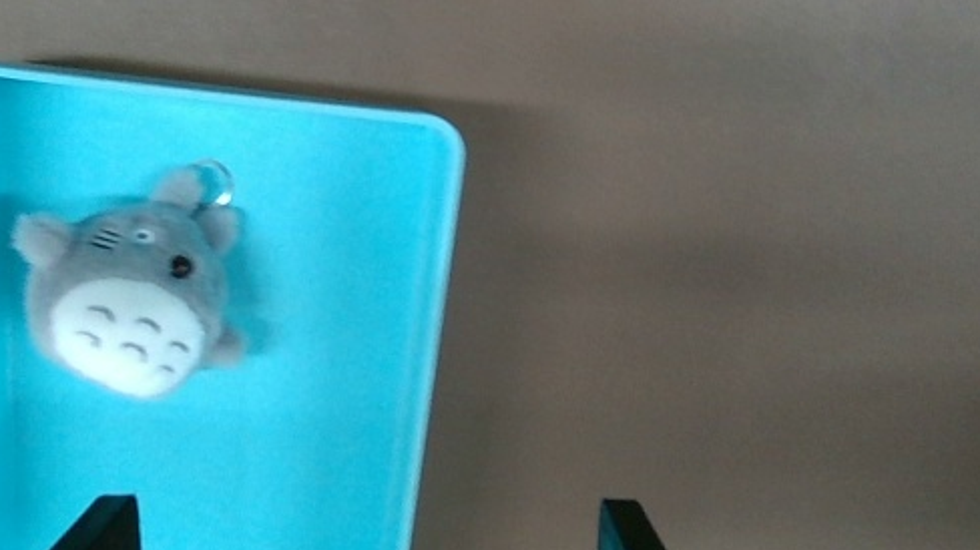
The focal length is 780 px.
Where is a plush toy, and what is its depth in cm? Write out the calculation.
Location: (127, 290)
Edges: (28, 324), (221, 268)
Size in the image = sqrt((221 - 28)**2 + (324 - 268)**2) = 201 px
True size ~ 8.9 cm
Distance = focal length * true size / size in the image = 780 * 8.9 / 201 = 34.5 cm
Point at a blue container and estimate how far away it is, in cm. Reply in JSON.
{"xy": [276, 472], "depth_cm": 44.1}
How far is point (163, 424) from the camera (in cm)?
43.6
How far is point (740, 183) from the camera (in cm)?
38.8
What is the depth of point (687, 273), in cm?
40.2
